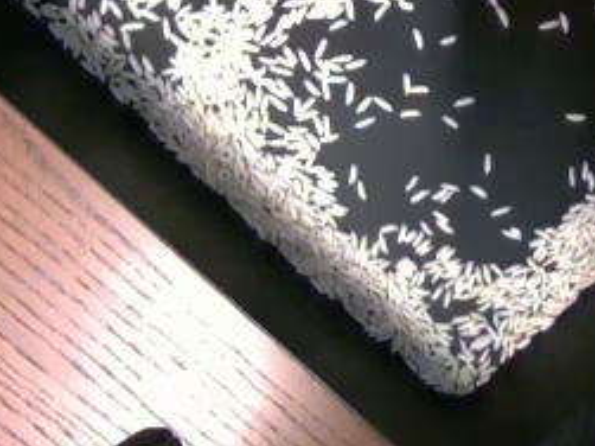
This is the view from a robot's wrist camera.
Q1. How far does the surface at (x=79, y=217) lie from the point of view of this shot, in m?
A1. ~0.268 m

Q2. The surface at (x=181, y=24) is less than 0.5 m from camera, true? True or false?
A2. True

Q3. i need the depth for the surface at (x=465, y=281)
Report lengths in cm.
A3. ~25.3 cm

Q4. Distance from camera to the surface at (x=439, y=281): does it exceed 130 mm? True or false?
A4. True

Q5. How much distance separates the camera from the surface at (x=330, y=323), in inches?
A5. ~10.0 in

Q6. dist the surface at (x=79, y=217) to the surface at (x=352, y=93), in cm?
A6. ~9.6 cm

